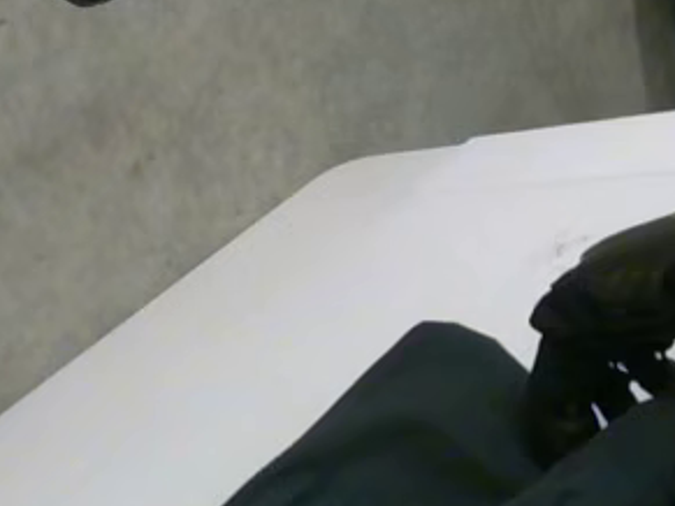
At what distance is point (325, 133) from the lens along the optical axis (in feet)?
3.305

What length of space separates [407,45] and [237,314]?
1.736 feet

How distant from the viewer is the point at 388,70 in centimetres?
109.0

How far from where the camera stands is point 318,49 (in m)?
1.001

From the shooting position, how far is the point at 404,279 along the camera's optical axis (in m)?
0.650

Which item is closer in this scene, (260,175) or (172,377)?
(172,377)

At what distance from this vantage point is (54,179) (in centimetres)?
76.8

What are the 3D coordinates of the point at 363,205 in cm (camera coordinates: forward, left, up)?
(83.1, -2.5, 4.4)

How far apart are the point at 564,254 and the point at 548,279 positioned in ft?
0.100

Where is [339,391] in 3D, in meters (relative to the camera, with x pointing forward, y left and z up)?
(0.542, -0.003, -0.080)

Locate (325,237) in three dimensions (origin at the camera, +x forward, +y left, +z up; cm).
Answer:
(79.3, 0.8, 1.4)

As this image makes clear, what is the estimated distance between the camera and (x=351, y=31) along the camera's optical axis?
3.417ft

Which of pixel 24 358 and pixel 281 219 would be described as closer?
pixel 24 358

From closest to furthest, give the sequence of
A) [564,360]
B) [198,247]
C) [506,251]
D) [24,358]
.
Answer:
[564,360]
[506,251]
[24,358]
[198,247]

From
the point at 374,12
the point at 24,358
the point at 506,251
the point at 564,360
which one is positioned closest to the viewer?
the point at 564,360

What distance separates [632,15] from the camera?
5.346 ft

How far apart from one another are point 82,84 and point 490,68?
649 mm

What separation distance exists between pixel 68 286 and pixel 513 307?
1.297 ft

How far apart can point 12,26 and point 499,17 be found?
74.8cm

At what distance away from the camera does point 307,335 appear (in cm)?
63.1

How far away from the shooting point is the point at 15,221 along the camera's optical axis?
0.743 m

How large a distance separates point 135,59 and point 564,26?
836 mm
